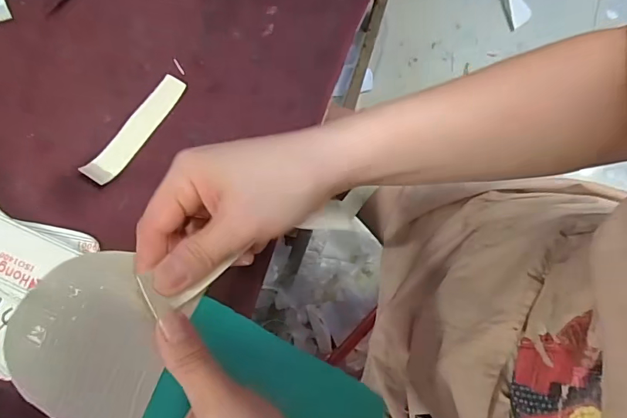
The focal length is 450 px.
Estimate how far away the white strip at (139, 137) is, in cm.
39.8
